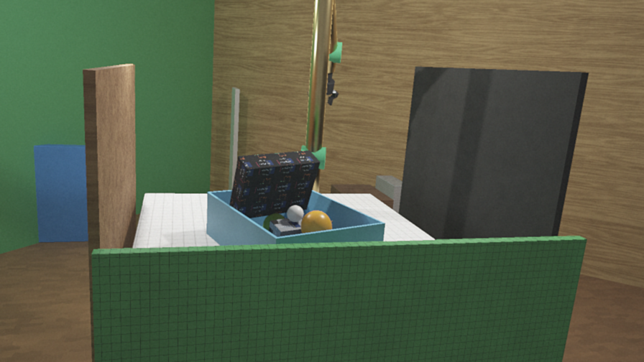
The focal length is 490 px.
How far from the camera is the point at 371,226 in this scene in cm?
117.4

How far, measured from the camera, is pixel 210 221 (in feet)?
4.423

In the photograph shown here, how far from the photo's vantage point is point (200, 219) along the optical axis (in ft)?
4.916

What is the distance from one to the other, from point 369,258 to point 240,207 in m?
0.549

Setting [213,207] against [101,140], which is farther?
[213,207]

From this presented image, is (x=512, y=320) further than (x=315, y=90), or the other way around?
(x=315, y=90)

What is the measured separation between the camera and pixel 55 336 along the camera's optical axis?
2218 mm

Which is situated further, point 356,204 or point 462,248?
point 356,204

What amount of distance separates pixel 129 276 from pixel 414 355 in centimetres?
51.4

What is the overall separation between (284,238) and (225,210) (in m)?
0.272

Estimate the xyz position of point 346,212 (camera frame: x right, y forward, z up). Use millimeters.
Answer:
(64, 1320, -84)

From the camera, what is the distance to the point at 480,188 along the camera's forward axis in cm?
149.5

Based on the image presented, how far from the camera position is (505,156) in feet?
4.535

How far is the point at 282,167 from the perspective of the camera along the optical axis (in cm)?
127.6

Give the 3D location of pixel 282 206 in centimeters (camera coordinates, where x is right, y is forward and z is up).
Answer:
(-10.8, 136.3, -7.1)

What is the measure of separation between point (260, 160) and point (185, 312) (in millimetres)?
572

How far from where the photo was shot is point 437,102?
174.7 centimetres

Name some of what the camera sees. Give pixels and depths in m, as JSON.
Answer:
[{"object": "box", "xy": [273, 182], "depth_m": 1.292}, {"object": "ball", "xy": [295, 213], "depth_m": 1.255}]
